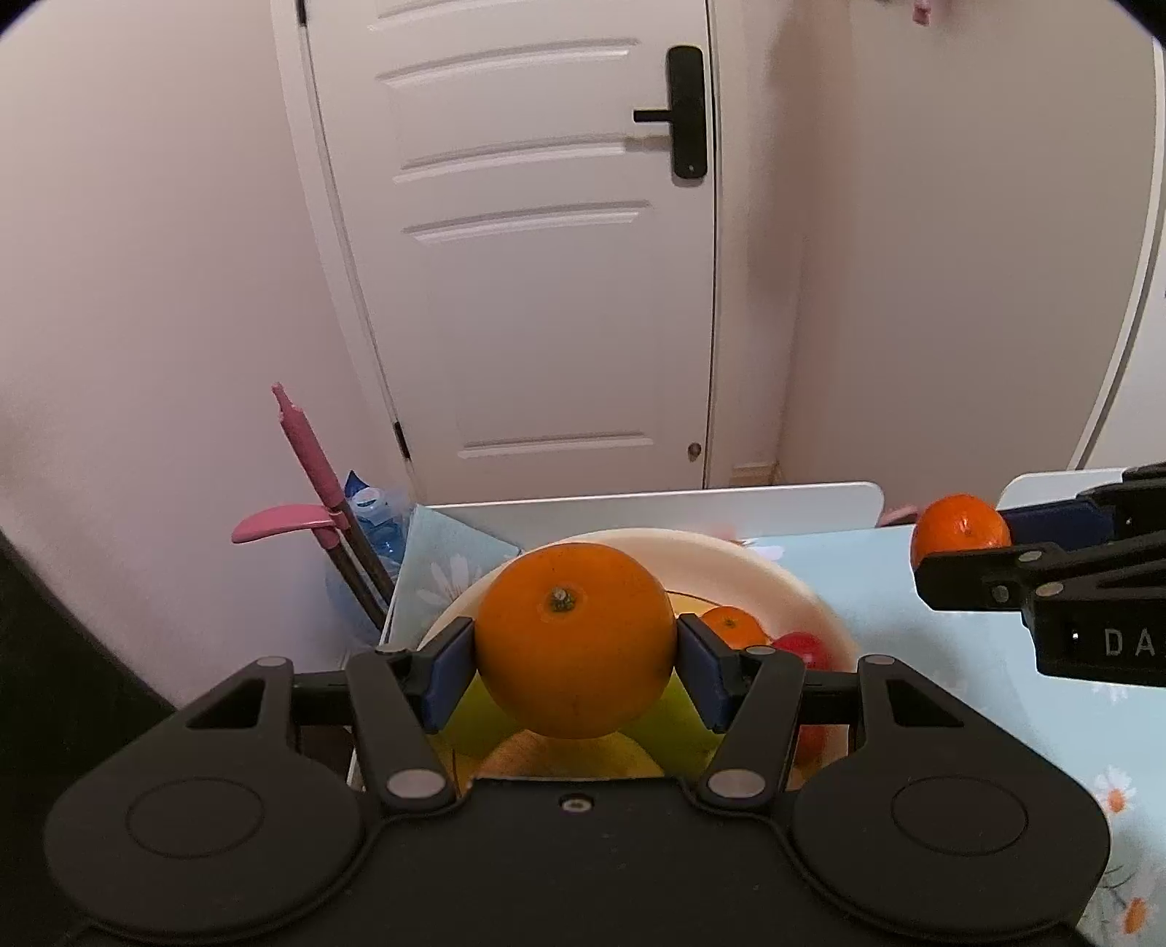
<question>Let's figure out how wide the large round orange located at x=576, y=626 is.
a: 5mm
b: 24mm
c: 52mm
d: 11mm</question>
<answer>c</answer>
<question>What's the distance to the large round orange located at x=576, y=626 from the camera position?
a: 23mm
b: 73mm
c: 41mm
d: 131mm</question>
<answer>d</answer>
